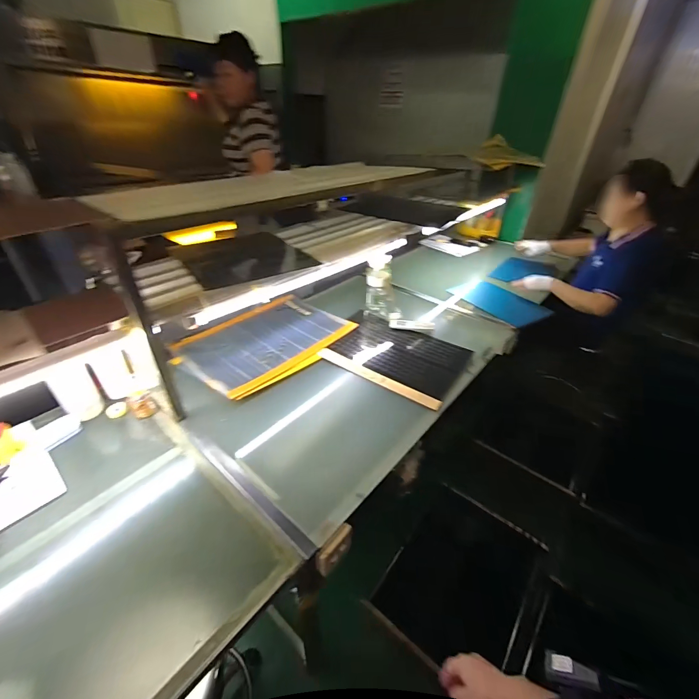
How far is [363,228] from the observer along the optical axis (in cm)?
146.7

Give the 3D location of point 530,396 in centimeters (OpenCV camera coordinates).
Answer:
(125.3, 32.7, 234.3)

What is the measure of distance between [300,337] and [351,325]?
21.0cm

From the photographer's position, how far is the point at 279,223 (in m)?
1.826

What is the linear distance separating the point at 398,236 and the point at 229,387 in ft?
3.094

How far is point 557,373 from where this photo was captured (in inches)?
85.44

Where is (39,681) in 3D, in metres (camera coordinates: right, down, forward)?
(-0.496, 0.531, 0.541)

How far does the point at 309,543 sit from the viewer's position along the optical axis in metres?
0.667

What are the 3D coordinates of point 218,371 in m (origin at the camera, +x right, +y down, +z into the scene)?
(-0.413, 0.069, 1.064)

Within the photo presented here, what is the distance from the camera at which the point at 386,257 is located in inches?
53.48

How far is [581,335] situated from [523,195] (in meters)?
1.020

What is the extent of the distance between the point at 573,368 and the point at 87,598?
2.398 meters

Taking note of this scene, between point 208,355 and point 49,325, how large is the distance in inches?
16.83

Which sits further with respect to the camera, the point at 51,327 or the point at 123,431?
the point at 123,431

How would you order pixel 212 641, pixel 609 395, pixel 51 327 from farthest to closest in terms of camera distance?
pixel 609 395, pixel 51 327, pixel 212 641

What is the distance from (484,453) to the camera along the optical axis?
1.801 metres

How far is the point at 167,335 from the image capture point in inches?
47.17

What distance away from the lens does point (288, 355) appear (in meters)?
1.182

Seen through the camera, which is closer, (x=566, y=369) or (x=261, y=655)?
(x=261, y=655)

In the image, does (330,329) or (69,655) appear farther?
(330,329)

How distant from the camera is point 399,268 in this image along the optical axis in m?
2.368

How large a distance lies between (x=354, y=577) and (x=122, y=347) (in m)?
1.156

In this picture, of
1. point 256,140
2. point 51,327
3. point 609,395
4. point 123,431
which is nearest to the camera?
point 51,327
